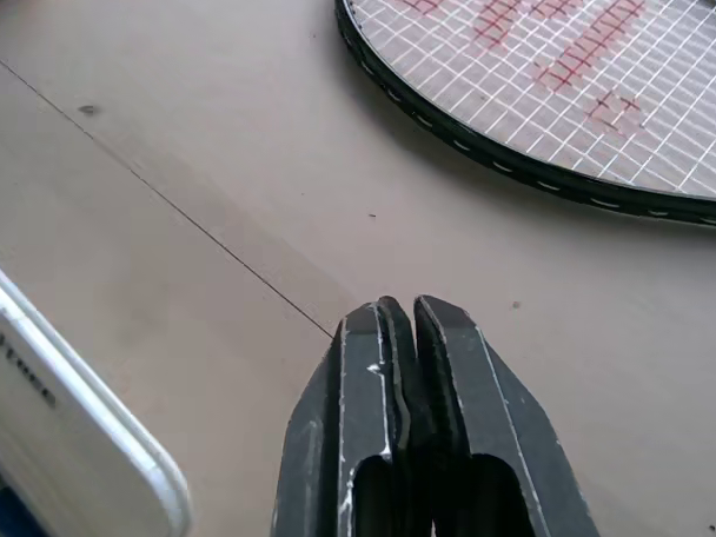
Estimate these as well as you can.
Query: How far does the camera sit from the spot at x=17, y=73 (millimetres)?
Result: The spot at x=17, y=73 sits about 236 millimetres away.
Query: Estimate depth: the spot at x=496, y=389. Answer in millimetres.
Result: Roughly 66 millimetres from the viewpoint.
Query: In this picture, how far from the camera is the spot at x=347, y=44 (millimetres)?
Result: I'd say 240 millimetres.
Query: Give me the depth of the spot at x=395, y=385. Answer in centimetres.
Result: Estimated at 6.9 centimetres.
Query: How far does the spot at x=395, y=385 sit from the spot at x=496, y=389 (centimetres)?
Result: Around 1.4 centimetres.
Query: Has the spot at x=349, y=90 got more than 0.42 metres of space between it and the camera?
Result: no
